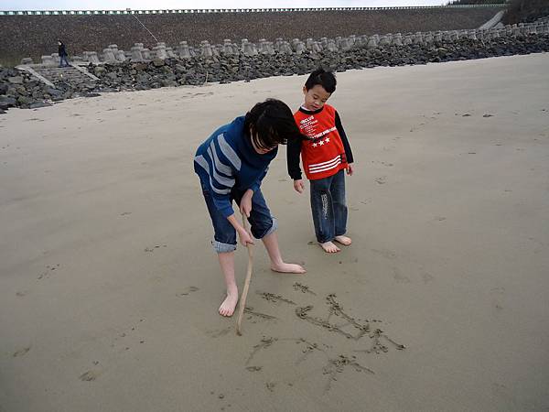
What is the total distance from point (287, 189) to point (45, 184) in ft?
8.18

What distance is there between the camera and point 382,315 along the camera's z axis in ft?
6.06

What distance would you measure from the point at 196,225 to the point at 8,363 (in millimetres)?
1420

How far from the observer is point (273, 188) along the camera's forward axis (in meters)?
3.54

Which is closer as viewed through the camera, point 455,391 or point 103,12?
point 455,391

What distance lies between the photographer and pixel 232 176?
69.9 inches

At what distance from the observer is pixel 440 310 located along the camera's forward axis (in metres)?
1.85

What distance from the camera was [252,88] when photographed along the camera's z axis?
34.9 ft

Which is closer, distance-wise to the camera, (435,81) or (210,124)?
(210,124)

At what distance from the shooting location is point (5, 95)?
10375 millimetres

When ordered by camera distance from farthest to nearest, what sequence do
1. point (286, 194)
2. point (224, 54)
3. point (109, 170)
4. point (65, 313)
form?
point (224, 54)
point (109, 170)
point (286, 194)
point (65, 313)

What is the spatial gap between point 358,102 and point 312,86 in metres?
5.17

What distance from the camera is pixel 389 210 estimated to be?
2.94 meters

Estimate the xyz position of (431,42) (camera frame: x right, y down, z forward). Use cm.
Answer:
(1169, -1217, 2880)

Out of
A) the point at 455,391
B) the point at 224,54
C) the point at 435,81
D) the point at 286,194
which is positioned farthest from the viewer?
the point at 224,54

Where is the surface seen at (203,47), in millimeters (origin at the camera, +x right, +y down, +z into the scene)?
(-3928, -8794, 21406)

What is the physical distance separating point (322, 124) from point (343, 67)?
50.7 feet

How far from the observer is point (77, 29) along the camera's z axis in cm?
2534

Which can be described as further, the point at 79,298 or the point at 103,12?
the point at 103,12

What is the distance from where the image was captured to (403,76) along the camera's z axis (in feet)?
33.5

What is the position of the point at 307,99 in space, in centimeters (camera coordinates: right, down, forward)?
(19, -60, 217)

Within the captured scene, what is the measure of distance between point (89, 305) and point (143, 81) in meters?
13.4

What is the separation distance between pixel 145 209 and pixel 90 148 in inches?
97.9
